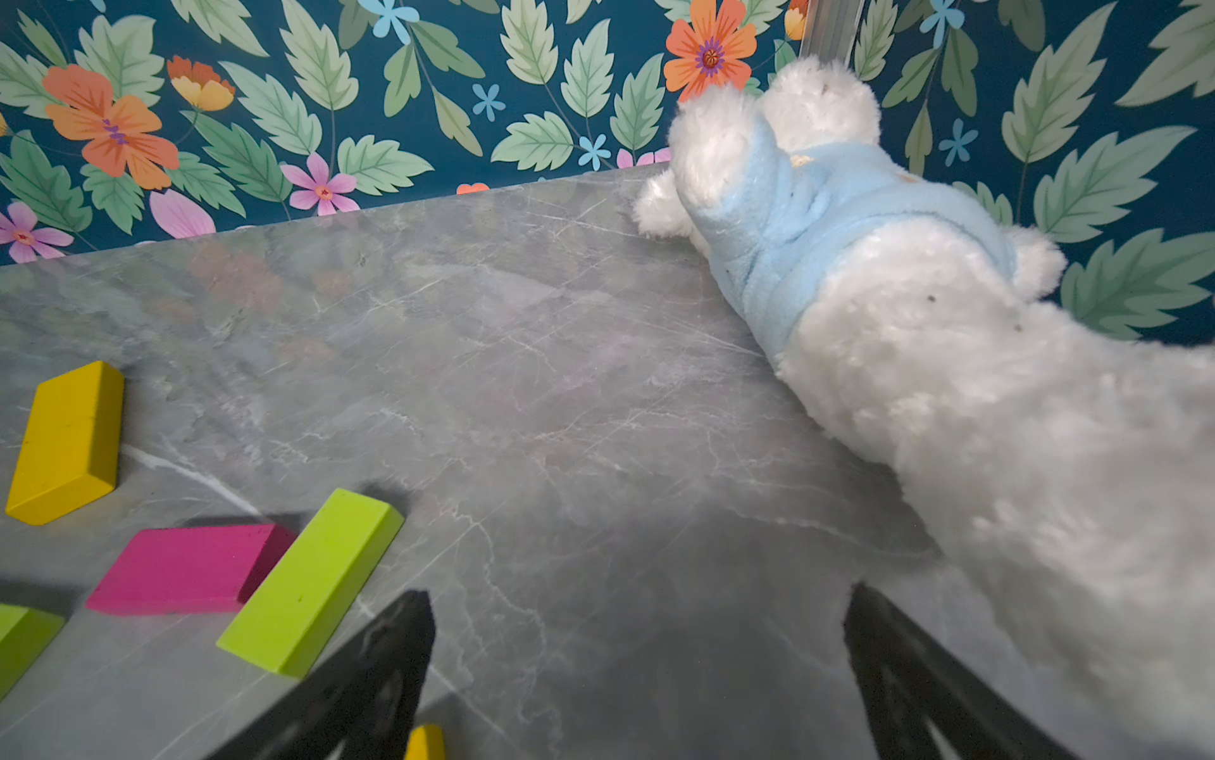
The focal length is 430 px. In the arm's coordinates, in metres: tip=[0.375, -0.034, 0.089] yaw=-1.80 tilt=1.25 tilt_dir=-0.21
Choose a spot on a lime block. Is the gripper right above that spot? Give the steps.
Lime block: pixel (309, 579)
Going straight down, the gripper lands at: (635, 694)
Offset right in the picture ≈ -0.127 m
Offset up in the picture ≈ 0.032 m
Picture right, in the arm's axes = (cos(yaw), sin(yaw)) = (cos(-1.80), sin(-1.80)) = (-0.227, -0.974)
Picture up, in the arm's axes = (-sin(yaw), cos(yaw)) = (0.974, -0.227)
Move = offset right * picture right + offset up * picture up = -0.127 * (-0.227, -0.974) + 0.032 * (0.974, -0.227) = (0.060, 0.116) m
Target = tip + move = (0.375, -0.034) + (0.060, 0.116) = (0.435, 0.082) m
Length of the move = sqrt(0.060^2 + 0.116^2) = 0.131 m
Lined up (within 0.02 m)? 0.131 >= 0.02, so no
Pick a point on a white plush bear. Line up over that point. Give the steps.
White plush bear: pixel (919, 329)
Going straight down, the gripper lands at: (635, 694)
Offset right in the picture ≈ 0.086 m
Offset up in the picture ≈ 0.063 m
Picture right, in the arm's axes = (cos(yaw), sin(yaw)) = (cos(-1.80), sin(-1.80)) = (-0.227, -0.974)
Picture up, in the arm's axes = (-sin(yaw), cos(yaw)) = (0.974, -0.227)
Move = offset right * picture right + offset up * picture up = 0.086 * (-0.227, -0.974) + 0.063 * (0.974, -0.227) = (0.042, -0.098) m
Target = tip + move = (0.375, -0.034) + (0.042, -0.098) = (0.417, -0.132) m
Length of the move = sqrt(0.042^2 + (-0.098)^2) = 0.107 m
Lined up to begin with (within 0.02 m)? 0.107 >= 0.02, so no
